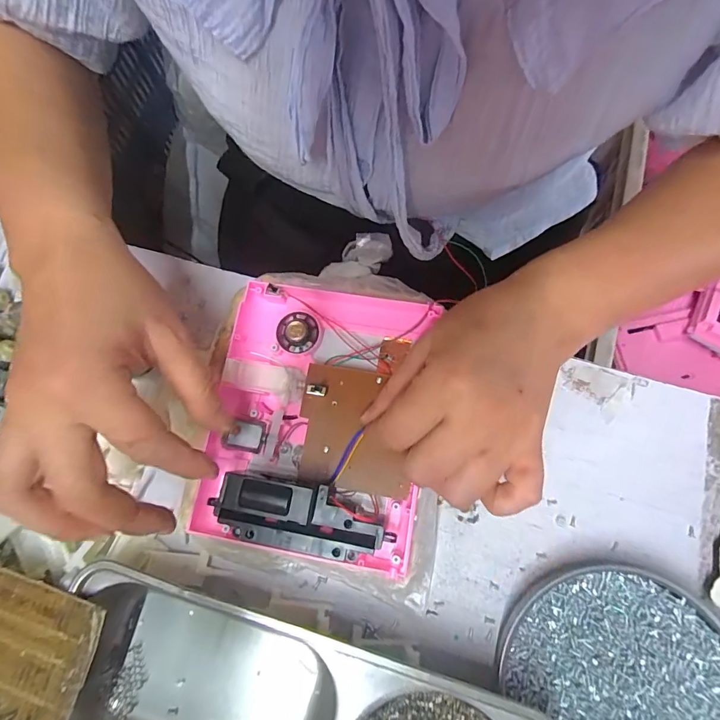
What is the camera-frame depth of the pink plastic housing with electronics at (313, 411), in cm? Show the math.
Edge pixels: (337, 290), (299, 556)
True span across the view ≈ 16.7 cm
Span in the image = √((337 - 299)² + (556 - 290)²) = 269 px
Focal length ≈ 420 px
Distance from the camera = focal length × true span / span in the image = 420 × 16.7 / 269 = 26.1 cm
